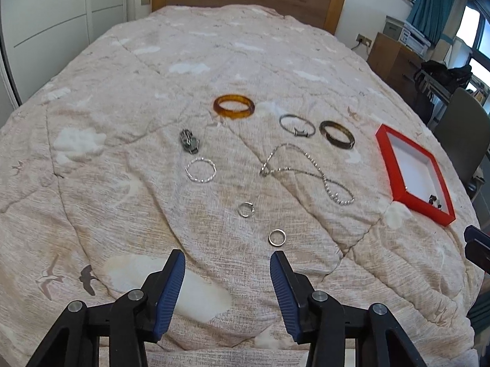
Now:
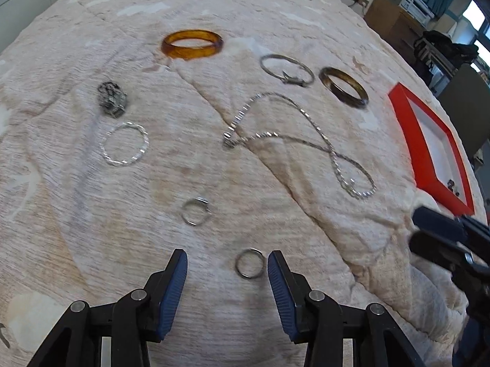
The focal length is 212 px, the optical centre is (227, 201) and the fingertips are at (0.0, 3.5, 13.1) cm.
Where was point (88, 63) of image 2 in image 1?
[166, 113]
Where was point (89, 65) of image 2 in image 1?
[167, 115]
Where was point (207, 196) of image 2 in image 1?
[252, 201]
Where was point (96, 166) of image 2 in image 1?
[184, 180]
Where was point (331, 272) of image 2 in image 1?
[325, 244]
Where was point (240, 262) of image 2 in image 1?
[271, 237]
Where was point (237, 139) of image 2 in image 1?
[267, 171]
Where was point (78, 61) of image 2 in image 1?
[158, 110]
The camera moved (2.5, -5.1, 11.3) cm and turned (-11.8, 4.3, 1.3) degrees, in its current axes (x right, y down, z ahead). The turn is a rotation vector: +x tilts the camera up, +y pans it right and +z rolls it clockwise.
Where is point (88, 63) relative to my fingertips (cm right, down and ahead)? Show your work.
Same point in image 1: (166, 113)
Lens distortion: too large to triangulate
Depth ~ 15.7 cm
Right of the camera ~ -15.3 cm
Down from the camera ~ -15.1 cm
Offset = (right, down, depth) - fingertips = (-15.3, -15.1, 15.7) - (0.0, 3.5, 13.1) = (-15.3, -18.6, 2.6) cm
If I closed now, would that point be between the fingertips? no
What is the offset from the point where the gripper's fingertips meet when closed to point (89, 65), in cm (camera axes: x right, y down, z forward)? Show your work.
Same point in image 1: (167, 115)
Lens distortion: too large to triangulate
Depth ~ 15.6 cm
Right of the camera ~ -14.9 cm
Down from the camera ~ -14.6 cm
Offset = (right, down, depth) - fingertips = (-14.9, -14.6, 15.6) - (0.0, 3.5, 13.1) = (-14.9, -18.1, 2.5) cm
If I closed now, would that point be between the fingertips? no
